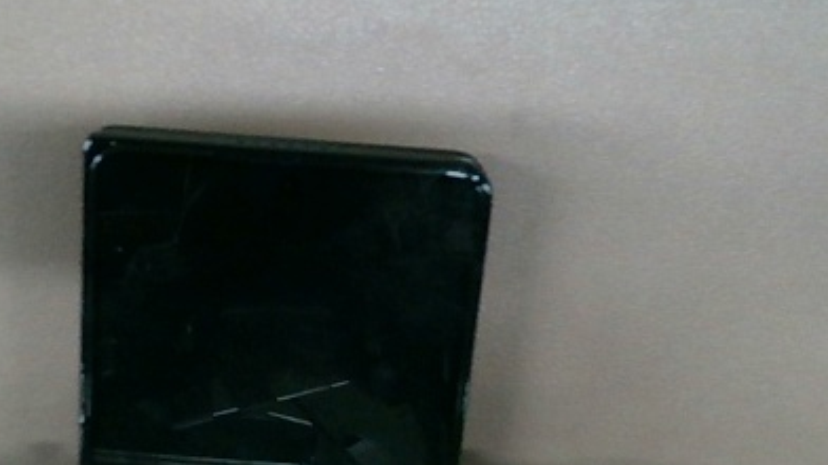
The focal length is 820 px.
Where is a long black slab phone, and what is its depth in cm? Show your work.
Position in the image: (284, 313)
Opposite edges: (82, 409), (464, 415)
Apparent span = √((464 − 82)² + (415 − 409)²) = 382 px
True span ≈ 6.7 cm
Distance = focal length × true span ÷ apparent span = 820 × 6.7 ÷ 382 = 14.4 cm
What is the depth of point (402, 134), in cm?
15.0
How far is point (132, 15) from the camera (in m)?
0.147
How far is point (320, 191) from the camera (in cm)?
13.6
